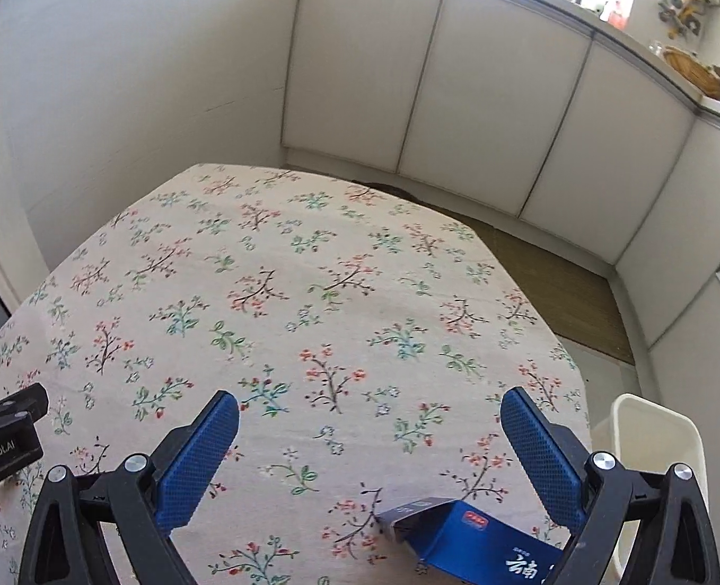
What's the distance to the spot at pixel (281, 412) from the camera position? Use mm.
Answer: 224 millimeters
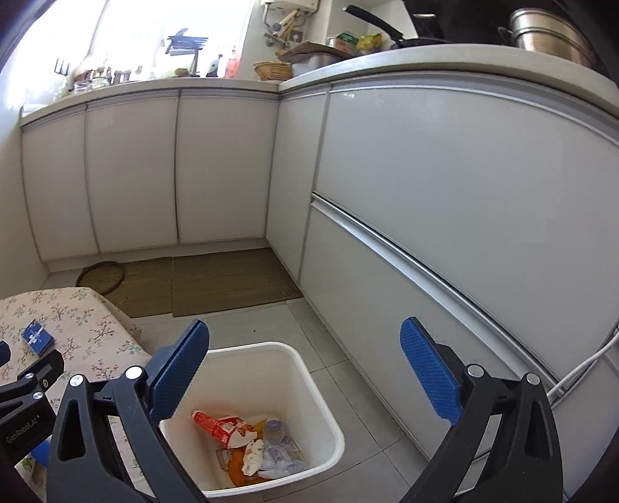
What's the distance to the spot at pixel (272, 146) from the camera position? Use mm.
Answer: 926 millimeters
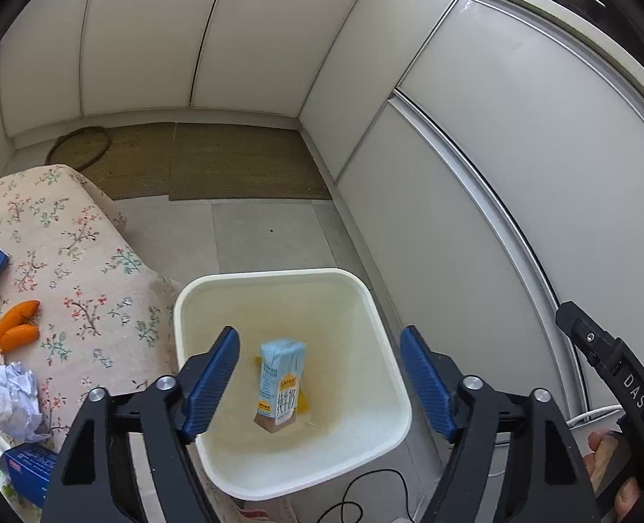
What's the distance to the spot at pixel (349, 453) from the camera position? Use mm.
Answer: 237 millimeters
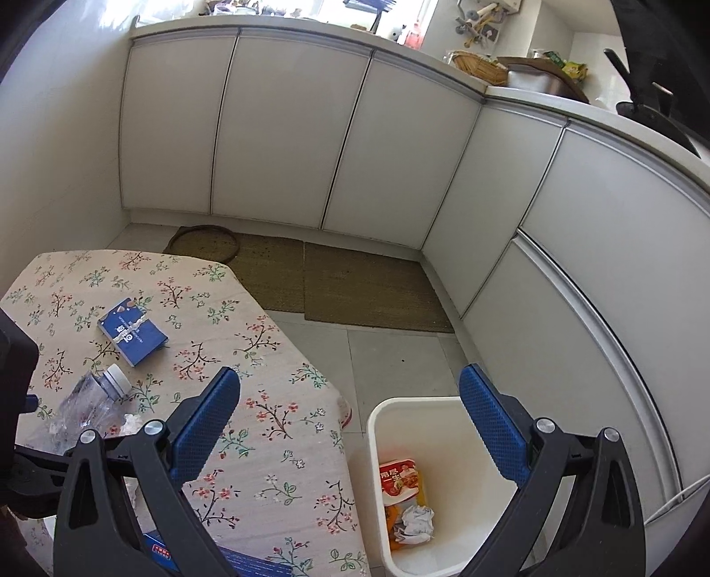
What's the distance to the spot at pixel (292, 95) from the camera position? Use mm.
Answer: 641 millimeters
